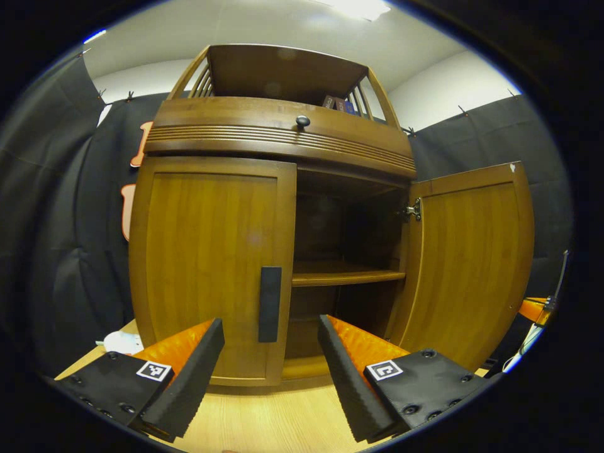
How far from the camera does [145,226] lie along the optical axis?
9.61 inches

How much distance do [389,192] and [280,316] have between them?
41.9 centimetres

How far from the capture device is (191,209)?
0.271 m

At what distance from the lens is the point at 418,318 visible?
0.334m

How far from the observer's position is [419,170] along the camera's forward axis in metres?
1.170

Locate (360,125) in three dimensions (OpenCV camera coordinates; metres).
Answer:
(0.133, -0.240, 0.368)

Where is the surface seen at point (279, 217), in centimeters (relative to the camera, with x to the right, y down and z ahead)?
(-3.5, -1.6, 30.7)

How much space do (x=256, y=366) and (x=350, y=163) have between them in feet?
1.531

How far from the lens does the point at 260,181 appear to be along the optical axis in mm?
304

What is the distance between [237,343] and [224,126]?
42.8cm

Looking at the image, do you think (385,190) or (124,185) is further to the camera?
(124,185)

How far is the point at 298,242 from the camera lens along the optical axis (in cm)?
66.6

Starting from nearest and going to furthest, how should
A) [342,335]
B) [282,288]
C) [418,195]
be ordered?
[342,335]
[282,288]
[418,195]

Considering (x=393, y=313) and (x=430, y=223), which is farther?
(x=393, y=313)

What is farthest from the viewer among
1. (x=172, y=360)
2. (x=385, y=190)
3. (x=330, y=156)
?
(x=385, y=190)

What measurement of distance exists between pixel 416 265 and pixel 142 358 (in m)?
0.455

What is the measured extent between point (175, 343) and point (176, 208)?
24.3 centimetres

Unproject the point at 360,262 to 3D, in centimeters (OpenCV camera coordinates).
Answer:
(18.1, 12.1, 59.2)

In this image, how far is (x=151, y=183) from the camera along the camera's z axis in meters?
0.251

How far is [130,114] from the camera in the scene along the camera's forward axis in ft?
2.045

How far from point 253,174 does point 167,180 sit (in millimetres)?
142

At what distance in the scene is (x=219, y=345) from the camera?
4.71 inches

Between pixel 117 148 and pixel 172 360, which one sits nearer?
pixel 172 360
